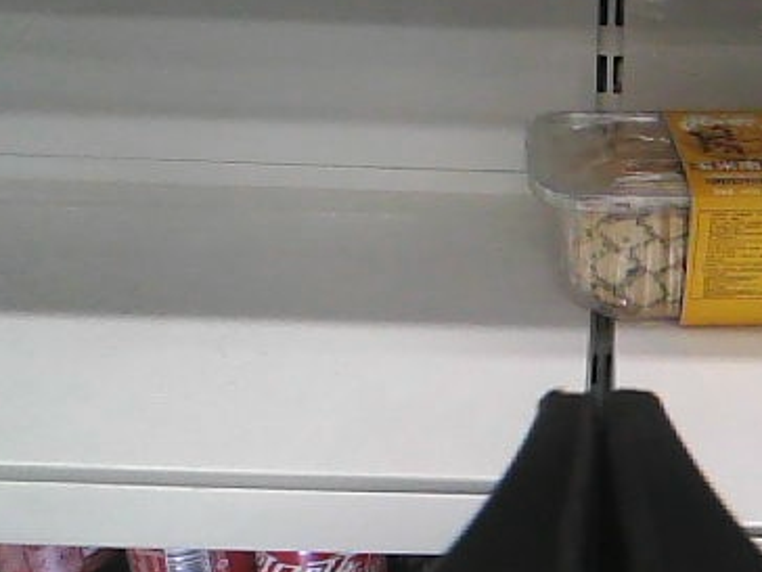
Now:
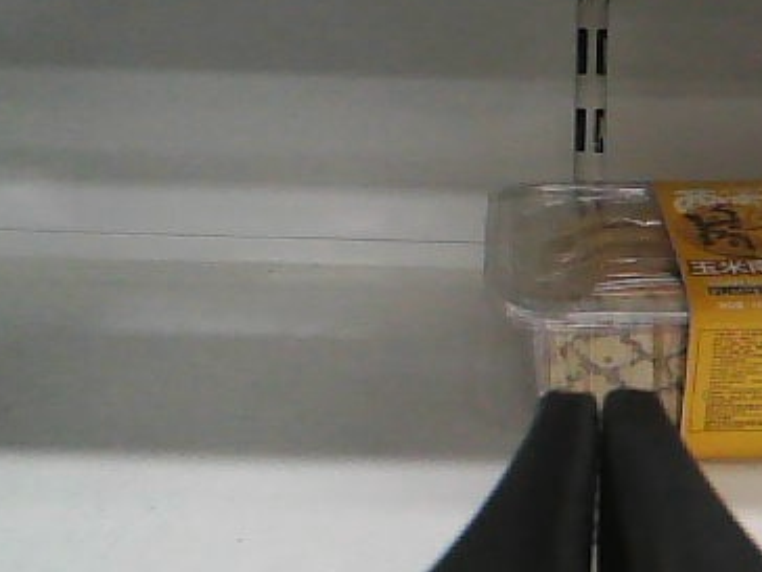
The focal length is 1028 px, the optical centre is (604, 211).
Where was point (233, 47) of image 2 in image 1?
[310, 1]
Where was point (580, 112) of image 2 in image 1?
[602, 58]
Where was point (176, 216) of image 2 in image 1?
[258, 148]
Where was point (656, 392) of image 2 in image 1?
[664, 270]
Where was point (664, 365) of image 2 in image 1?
[671, 245]
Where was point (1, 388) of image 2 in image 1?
[127, 274]
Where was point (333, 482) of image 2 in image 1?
[406, 338]
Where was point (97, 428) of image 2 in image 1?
[211, 301]
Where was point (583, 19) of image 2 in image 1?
out of view
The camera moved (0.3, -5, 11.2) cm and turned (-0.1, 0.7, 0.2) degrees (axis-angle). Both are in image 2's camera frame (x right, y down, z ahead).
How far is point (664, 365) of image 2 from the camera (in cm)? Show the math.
In image 1: (671, 245)
Lens distortion: small
Without the rotation = (671, 245) rotated by (0.1, -0.7, -0.2) degrees = (659, 243)
Parallax in y = 243 - 365 = -122 px
Pixels from centre = 243 - 211 = 32 px
Depth = (focal length * move down - pixels from centre * move ahead) / parallax = (1028 * (-5) - 32 * 11.2) / (-122) = (-5140 - 358.4) / (-122) = -5498.4 / (-122) = 45.1 cm
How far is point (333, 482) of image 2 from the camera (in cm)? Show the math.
In image 1: (406, 338)
Lens distortion: small
Without the rotation = (406, 338) rotated by (0.1, -0.7, -0.2) degrees = (393, 337)
Parallax in y = 337 - 482 = -145 px
Pixels from centre = 337 - 211 = 126 px
Depth = (focal length * move down - pixels from centre * move ahead) / parallax = (1028 * (-5) - 126 * 11.2) / (-145) = (-5140 - 1411.2) / (-145) = -6551.2 / (-145) = 45.2 cm
